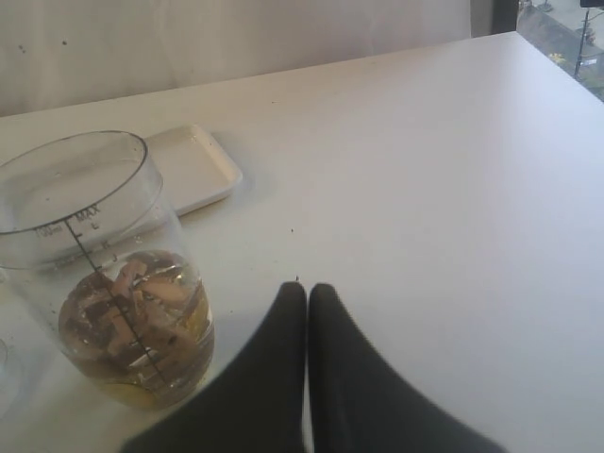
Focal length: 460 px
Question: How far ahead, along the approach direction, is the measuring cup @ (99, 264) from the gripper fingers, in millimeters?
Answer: Approximately 87 mm.

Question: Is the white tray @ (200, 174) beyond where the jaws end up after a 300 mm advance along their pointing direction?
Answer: Yes.

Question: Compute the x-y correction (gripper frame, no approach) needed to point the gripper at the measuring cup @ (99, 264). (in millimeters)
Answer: 90 mm left, 24 mm down.

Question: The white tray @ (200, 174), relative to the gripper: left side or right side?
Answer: Left.

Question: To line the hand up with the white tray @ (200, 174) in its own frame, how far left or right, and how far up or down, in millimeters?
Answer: 107 mm left, 73 mm down.

